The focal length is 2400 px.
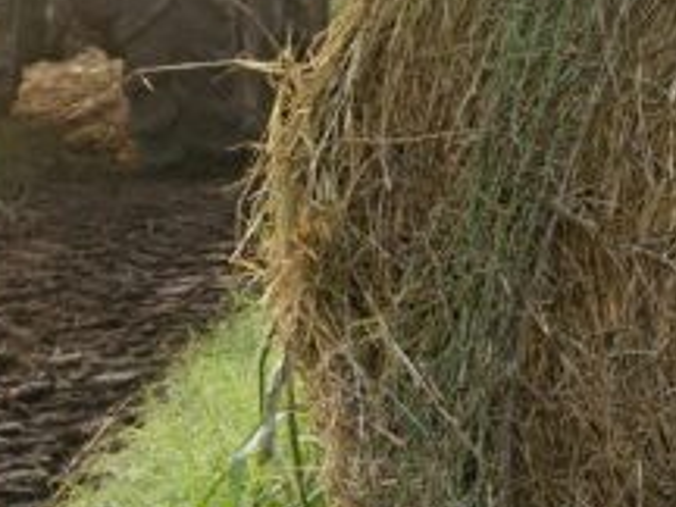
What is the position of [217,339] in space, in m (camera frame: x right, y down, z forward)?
(-0.25, 0.18, 5.20)

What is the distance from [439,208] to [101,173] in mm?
5453

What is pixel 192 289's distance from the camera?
596 cm

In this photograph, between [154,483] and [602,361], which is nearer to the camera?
[602,361]

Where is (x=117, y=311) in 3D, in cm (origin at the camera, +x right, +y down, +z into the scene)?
(-50, 13, 575)

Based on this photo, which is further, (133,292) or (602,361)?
(133,292)

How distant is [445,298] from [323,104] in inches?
10.8

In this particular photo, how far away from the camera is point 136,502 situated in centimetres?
398

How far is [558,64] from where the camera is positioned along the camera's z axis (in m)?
2.47

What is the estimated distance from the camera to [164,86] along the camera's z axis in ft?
24.1

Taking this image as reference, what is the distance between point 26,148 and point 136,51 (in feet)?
5.65

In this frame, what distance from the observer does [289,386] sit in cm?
291

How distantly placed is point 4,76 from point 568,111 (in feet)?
15.6

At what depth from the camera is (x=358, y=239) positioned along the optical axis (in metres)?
2.62

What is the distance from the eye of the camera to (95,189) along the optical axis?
297 inches

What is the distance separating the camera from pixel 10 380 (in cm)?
513

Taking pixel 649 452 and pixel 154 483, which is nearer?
pixel 649 452

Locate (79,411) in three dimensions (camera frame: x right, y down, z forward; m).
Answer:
(-0.49, 0.31, 4.85)

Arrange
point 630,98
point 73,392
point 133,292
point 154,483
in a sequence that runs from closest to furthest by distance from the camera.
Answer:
point 630,98 → point 154,483 → point 73,392 → point 133,292

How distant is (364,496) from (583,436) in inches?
10.7

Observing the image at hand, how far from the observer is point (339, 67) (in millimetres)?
2649

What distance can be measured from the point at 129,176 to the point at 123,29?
3.38 feet

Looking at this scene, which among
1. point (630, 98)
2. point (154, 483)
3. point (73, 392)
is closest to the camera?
point (630, 98)
